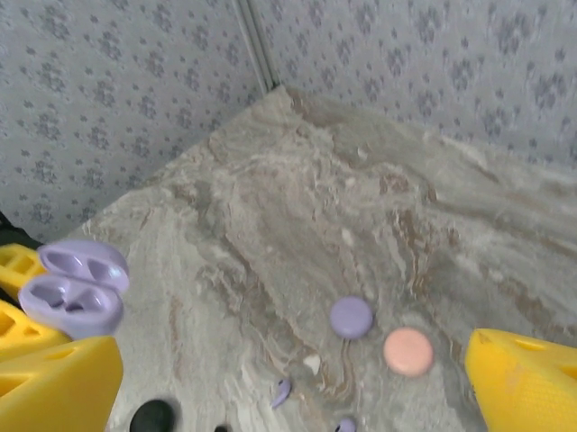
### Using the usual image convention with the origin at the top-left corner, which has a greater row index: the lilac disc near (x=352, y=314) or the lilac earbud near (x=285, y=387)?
The lilac earbud.

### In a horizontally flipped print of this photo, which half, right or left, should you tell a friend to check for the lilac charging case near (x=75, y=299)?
Right.

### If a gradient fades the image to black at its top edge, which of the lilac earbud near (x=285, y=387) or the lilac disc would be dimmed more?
The lilac disc.

